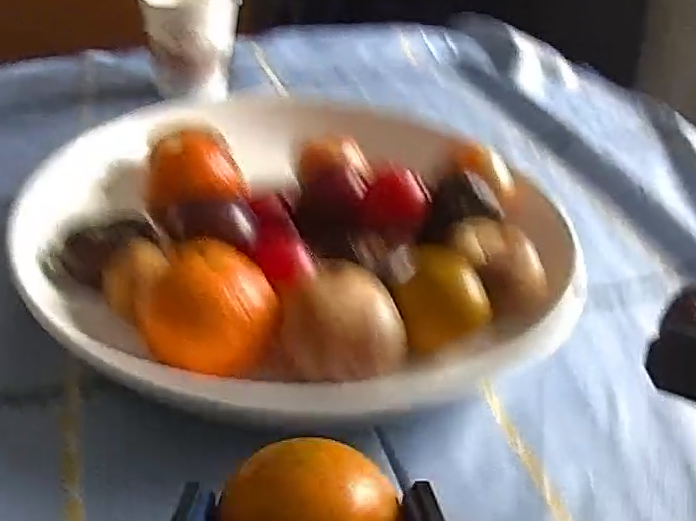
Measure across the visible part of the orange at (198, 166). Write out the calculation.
Real span ≈ 4.0 cm
Opposite edges: (148, 175), (234, 160)
Apparent span = √((234 - 148)² + (175 - 160)²) = 87 px
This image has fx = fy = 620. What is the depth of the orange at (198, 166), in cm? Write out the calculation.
Distance from the camera = focal length × real span / apparent span = 620 × 4.0 / 87 = 28.5 cm
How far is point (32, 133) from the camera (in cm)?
40.4
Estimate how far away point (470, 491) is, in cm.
20.2
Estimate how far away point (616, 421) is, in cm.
22.9
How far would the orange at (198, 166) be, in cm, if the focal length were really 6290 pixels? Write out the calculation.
Distance from the camera = focal length × real span / apparent span = 6290 × 4.0 / 87 = 289.2 cm
